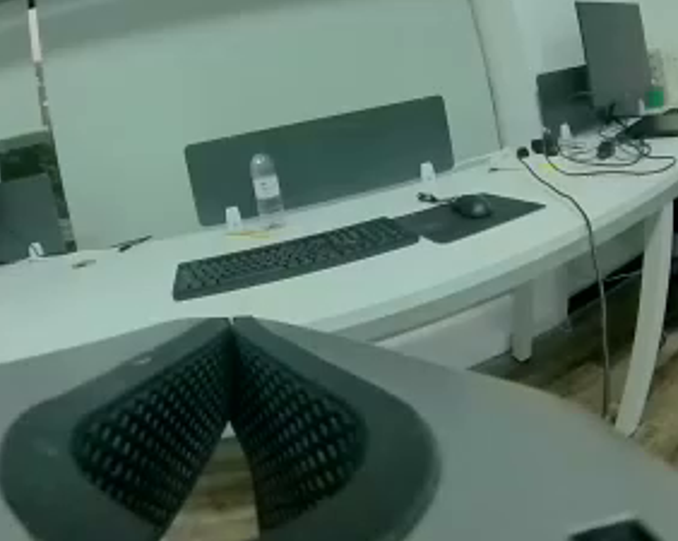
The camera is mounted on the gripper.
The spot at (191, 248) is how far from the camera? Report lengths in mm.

838 millimetres or so.

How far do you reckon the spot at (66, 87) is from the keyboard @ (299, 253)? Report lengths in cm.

Estimated: 104 centimetres.

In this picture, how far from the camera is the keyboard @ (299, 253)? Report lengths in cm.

Depth: 67 centimetres.

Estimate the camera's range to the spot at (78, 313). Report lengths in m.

It's roughly 0.54 metres from the lens.

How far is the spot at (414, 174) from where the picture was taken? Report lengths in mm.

1090 millimetres or so.

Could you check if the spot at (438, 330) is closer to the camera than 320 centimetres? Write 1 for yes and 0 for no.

1

